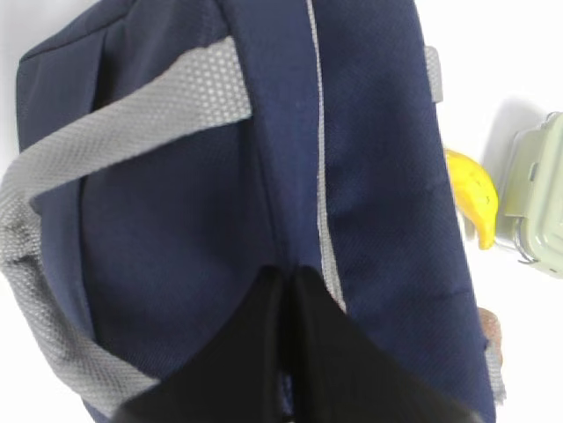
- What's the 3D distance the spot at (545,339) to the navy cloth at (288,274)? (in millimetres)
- 429 mm
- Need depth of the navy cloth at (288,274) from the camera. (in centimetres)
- 11.2 cm
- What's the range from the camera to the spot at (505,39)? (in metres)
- 0.422 m
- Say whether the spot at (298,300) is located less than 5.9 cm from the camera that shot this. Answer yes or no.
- No
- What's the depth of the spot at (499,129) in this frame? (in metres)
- 0.416 m
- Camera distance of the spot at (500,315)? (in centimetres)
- 41.5 cm
